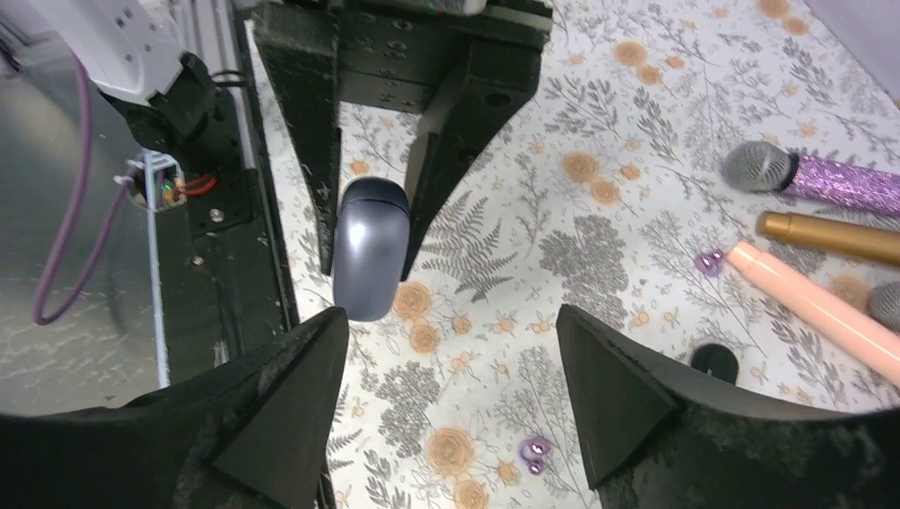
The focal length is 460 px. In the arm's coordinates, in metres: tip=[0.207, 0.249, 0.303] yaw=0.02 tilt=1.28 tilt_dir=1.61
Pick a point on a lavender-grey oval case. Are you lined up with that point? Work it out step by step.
Lavender-grey oval case: at (373, 214)
Where the gripper would land, going straight down: (477, 407)
Error right in the picture ≈ -0.029 m
Error up in the picture ≈ 0.039 m
Picture right, in the arm's axes = (cos(yaw), sin(yaw)) = (cos(0.02), sin(0.02)) = (1.000, 0.020)
Picture up, in the arm's axes = (-sin(yaw), cos(yaw)) = (-0.020, 1.000)
Move = error right * picture right + error up * picture up = -0.029 * (1.000, 0.020) + 0.039 * (-0.020, 1.000) = (-0.030, 0.038) m
New position = tip + move = (0.207, 0.249) + (-0.030, 0.038) = (0.177, 0.287) m
Length of the move = sqrt((-0.030)^2 + 0.038^2) = 0.048 m
Lined up (within 0.02 m)? 0.048 >= 0.02, so no
